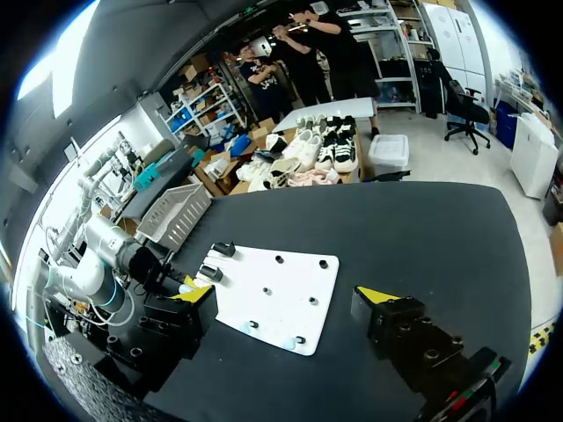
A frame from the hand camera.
Operator: Compare the point at 223,149 with the point at 248,336: which one is closer to the camera?
Robot: point at 248,336
Operator: how far is the point at 424,147 from the point at 248,336 in real life
[cm] Digits only.
Robot: 217.4
Operator: In three-dimensional space, how far apart are the point at 412,188 and the point at 223,149, in cm? Digits only.
Robot: 342.3
